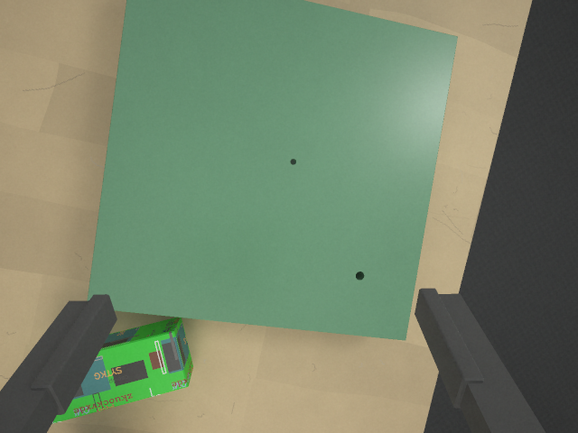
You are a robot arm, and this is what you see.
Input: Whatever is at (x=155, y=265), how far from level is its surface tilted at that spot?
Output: 0°
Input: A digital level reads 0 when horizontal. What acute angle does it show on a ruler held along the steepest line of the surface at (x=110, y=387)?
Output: 0°
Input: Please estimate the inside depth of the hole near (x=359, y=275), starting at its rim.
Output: 1.2 centimeters
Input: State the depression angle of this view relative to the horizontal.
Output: 81°
